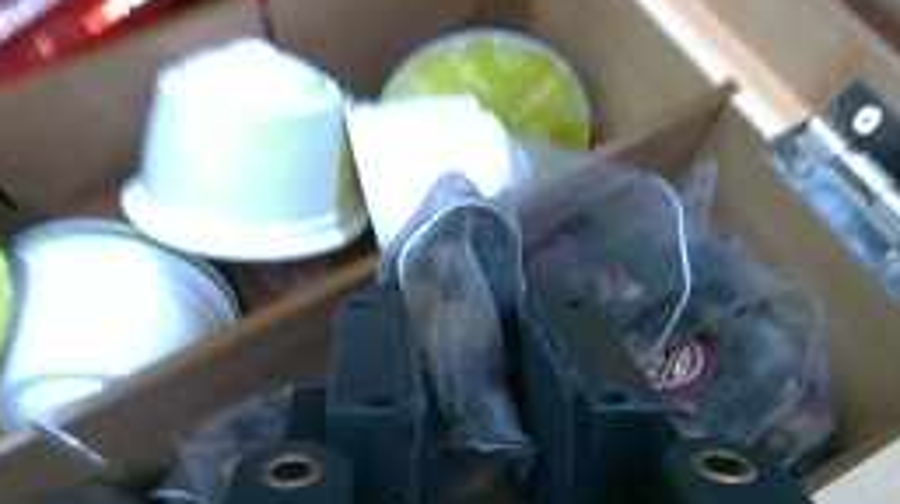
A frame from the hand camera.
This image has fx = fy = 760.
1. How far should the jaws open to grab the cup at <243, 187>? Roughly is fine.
41 millimetres
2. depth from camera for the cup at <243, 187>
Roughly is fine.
147 millimetres
